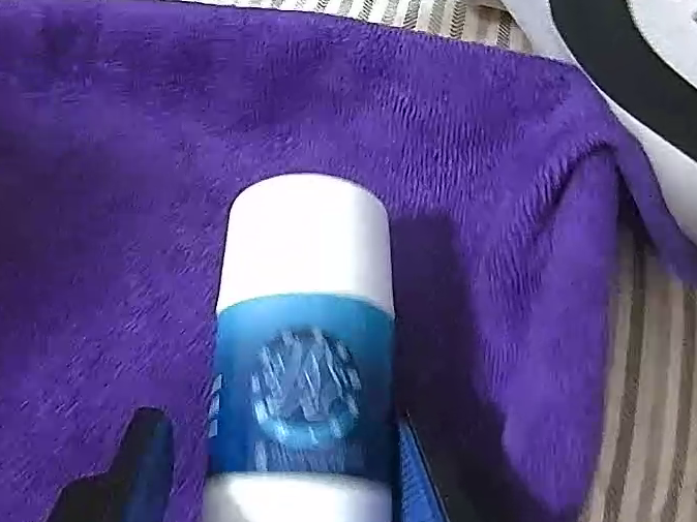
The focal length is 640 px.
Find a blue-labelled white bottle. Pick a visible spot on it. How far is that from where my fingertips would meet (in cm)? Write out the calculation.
Where the fingertips would meet: pixel (287, 441), depth ~ 12.9 cm
Blue-labelled white bottle: pixel (300, 431), depth ~ 10.4 cm
Ahead = object depth - fingertip depth = 10.4 - 12.9 = -2.5 cm
Right of the fingertips ~ 0.2 cm
Down from the fingertips ~ -0.9 cm
Total distance = sqrt(ahead**2 + right**2 + down**2) = sqrt((-2.5)**2 + 0.2**2 + (-0.9)**2) = 2.7 cm
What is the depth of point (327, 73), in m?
0.154
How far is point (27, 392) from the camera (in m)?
0.150
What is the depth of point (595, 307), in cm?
11.1
